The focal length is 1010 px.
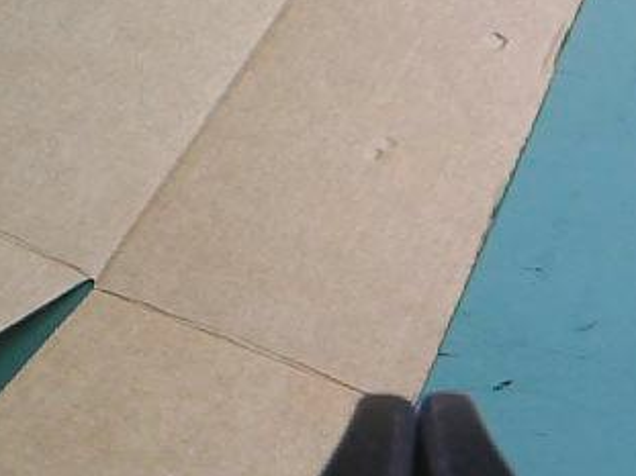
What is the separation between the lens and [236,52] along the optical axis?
1.111ft

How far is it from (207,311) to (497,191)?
0.316ft

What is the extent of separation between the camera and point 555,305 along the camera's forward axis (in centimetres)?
29.0

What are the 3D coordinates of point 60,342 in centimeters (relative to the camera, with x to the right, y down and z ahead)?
(-6.8, 2.8, 27.8)

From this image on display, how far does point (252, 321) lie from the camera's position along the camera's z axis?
0.282m

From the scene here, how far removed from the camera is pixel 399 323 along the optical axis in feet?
0.926

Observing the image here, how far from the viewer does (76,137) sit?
12.46 inches

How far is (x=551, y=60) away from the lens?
34.2 centimetres

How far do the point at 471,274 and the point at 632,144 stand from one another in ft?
0.259

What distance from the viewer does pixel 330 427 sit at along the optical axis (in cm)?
26.5

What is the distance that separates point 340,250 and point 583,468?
3.58 inches

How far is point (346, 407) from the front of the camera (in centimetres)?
26.8

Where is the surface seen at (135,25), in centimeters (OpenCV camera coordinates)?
(-6.1, -7.1, 34.3)

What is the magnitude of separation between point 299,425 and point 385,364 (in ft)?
0.095

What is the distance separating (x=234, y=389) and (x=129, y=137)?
0.302 feet

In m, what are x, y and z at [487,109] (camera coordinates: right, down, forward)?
(0.056, -0.043, 0.329)

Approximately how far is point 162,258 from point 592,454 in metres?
0.130

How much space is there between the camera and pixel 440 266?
0.962 ft
